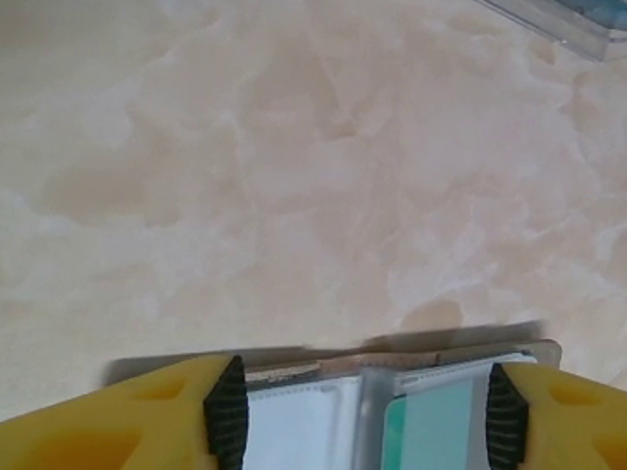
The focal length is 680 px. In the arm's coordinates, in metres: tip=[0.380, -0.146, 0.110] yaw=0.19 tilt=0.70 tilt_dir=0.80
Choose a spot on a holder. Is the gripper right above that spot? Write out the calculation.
Holder: pixel (302, 463)
Spot straight below the gripper: (155, 253)
Gap right in the image ≈ 0.039 m
Gap up in the image ≈ -0.064 m
Image right, in the arm's axes = (cos(yaw), sin(yaw)) = (cos(0.19), sin(0.19)) = (0.982, 0.189)
Image up, in the arm's axes = (-sin(yaw), cos(yaw)) = (-0.189, 0.982)
Move = gap right * image right + gap up * image up = 0.039 * (0.982, 0.189) + (-0.064) * (-0.189, 0.982) = (0.050, -0.055) m
Target = tip + move = (0.380, -0.146) + (0.050, -0.055) = (0.430, -0.201) m
Distance to move = sqrt(0.050^2 + (-0.055)^2) = 0.074 m
Lined up (within 0.02 m)? 0.074 >= 0.02, so no
